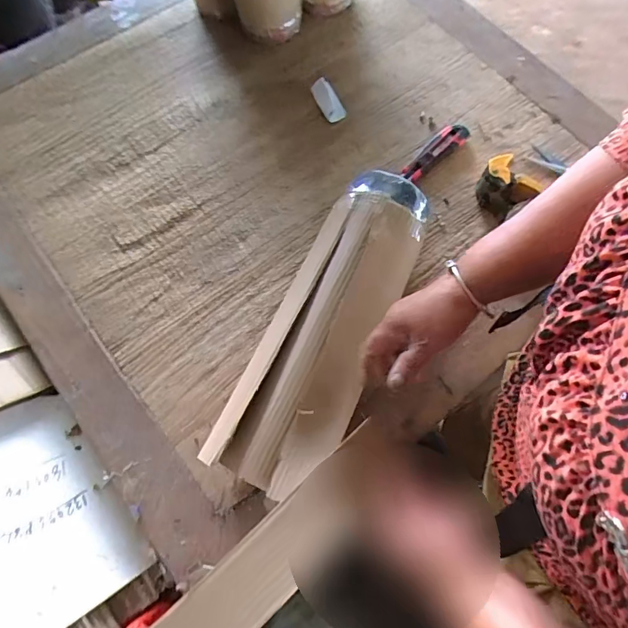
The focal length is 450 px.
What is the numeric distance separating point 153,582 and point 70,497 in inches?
6.27

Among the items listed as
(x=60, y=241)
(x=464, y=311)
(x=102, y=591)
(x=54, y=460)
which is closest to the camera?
(x=464, y=311)

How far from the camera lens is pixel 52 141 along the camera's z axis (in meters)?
0.744

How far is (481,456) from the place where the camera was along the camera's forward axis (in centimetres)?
95.2

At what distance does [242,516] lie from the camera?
585mm

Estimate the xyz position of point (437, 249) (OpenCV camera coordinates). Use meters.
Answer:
(0.195, -0.103, 0.720)

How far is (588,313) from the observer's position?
23.6 centimetres

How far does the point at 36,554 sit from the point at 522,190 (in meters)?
0.828

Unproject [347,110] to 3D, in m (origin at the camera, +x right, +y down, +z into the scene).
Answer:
(0.058, -0.356, 0.794)

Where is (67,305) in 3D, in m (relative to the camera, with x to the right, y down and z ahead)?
(-0.359, -0.012, 0.661)

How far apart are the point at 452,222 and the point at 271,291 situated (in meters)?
0.314

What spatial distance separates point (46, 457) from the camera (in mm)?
612

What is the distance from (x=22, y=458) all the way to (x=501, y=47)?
3.436 feet

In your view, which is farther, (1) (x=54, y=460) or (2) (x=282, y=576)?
(1) (x=54, y=460)

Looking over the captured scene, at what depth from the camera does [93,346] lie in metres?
0.649

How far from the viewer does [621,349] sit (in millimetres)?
211

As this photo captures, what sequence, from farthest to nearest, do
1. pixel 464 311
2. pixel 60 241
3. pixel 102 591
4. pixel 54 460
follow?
1. pixel 60 241
2. pixel 54 460
3. pixel 102 591
4. pixel 464 311

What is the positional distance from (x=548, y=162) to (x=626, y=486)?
731mm

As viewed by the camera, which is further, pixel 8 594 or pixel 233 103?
pixel 233 103

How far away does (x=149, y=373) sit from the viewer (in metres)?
0.641

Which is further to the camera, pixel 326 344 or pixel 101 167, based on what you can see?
pixel 101 167

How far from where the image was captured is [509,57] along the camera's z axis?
0.846 meters
